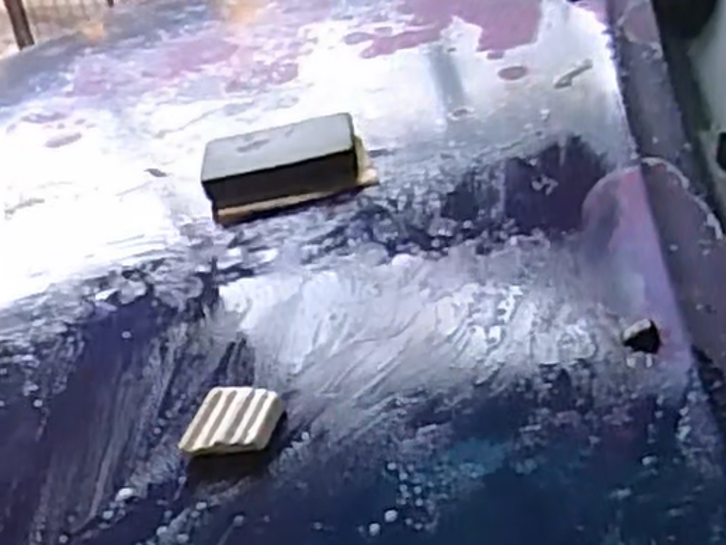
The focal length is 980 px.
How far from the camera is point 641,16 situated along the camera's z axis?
1038mm

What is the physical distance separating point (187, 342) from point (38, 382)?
0.381 feet

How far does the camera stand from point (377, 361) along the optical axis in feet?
2.212

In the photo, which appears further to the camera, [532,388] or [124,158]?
[124,158]

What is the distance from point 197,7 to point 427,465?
982 millimetres

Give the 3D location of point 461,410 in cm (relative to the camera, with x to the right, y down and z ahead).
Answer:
(6.2, 8.8, 62.5)

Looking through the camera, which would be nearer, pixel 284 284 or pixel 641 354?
pixel 641 354

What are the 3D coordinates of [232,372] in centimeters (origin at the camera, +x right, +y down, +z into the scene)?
(-9.3, 7.1, 69.5)

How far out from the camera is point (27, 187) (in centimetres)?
103.7

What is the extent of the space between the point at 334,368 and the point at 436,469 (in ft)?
0.392

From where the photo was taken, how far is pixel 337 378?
0.669m

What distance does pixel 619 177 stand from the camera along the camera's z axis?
799 mm

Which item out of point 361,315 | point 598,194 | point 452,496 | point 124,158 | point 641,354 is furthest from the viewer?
point 124,158

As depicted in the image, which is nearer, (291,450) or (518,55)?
(291,450)

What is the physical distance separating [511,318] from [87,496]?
0.308m

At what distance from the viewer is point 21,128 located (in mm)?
1158

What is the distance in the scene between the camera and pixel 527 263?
736 mm

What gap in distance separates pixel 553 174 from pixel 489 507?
0.349 meters

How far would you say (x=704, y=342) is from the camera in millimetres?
633

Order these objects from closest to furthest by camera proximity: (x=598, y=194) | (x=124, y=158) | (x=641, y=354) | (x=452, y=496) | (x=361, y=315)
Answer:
(x=452, y=496), (x=641, y=354), (x=361, y=315), (x=598, y=194), (x=124, y=158)

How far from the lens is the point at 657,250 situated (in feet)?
2.355

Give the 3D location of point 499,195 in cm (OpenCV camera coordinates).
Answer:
(11.3, -6.3, 81.3)

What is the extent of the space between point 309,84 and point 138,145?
0.627 ft
